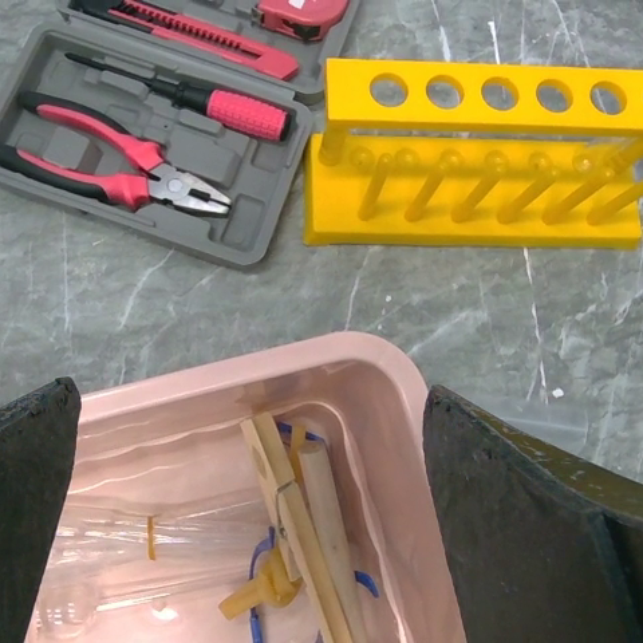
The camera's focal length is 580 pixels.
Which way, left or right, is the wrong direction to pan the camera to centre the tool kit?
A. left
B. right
B.

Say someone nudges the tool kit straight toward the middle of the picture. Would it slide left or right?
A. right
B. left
A.

